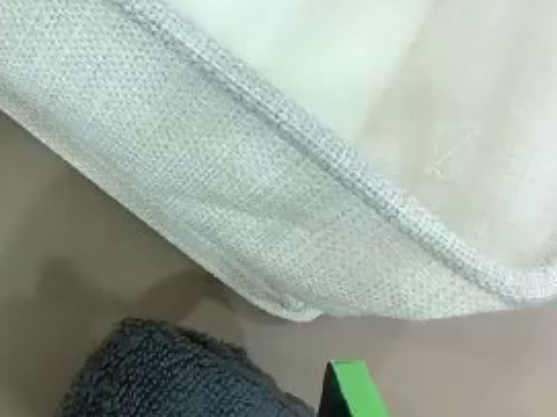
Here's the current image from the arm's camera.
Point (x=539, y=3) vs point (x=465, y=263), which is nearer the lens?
point (x=465, y=263)
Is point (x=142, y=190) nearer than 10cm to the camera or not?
no
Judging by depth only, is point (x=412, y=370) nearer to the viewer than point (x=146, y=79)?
no
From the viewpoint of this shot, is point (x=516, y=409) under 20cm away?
no
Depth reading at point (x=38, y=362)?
23.4cm
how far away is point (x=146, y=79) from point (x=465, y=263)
7.7cm
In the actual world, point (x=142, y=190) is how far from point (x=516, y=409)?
19.3cm
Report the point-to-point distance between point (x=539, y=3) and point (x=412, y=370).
14.5cm
